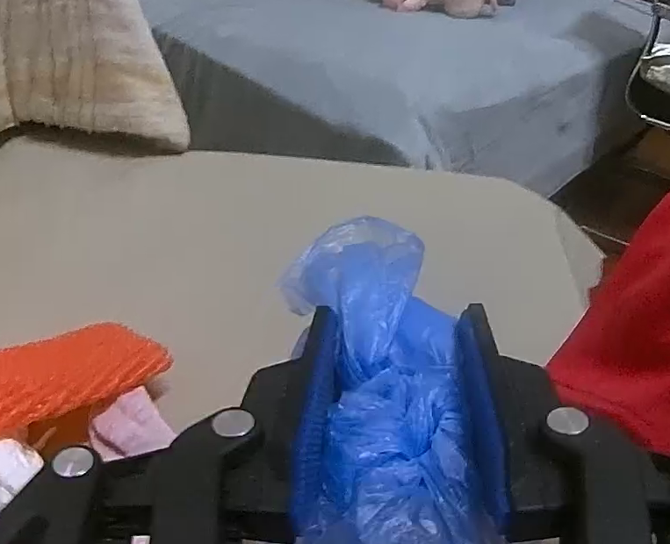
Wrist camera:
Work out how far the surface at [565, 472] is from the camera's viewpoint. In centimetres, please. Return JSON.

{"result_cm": 7.4}

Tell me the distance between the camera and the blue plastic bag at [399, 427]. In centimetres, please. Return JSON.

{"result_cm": 10.7}

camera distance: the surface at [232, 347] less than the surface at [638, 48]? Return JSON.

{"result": true}

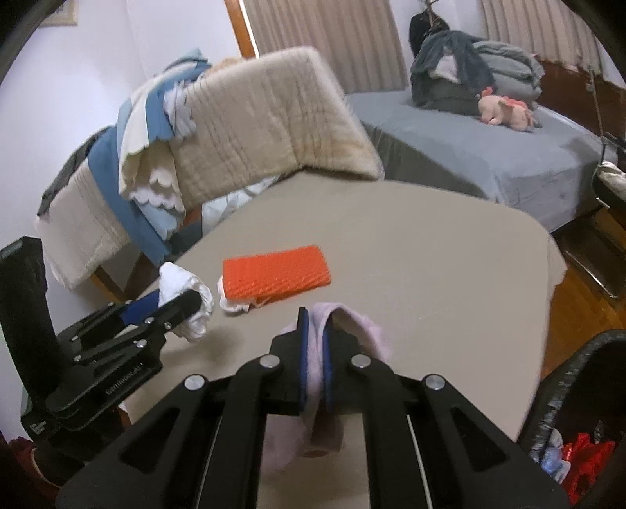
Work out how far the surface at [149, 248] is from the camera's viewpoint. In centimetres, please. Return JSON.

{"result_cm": 44.8}

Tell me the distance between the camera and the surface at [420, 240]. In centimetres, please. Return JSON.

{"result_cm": 30.4}

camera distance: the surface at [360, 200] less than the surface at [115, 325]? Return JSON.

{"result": false}

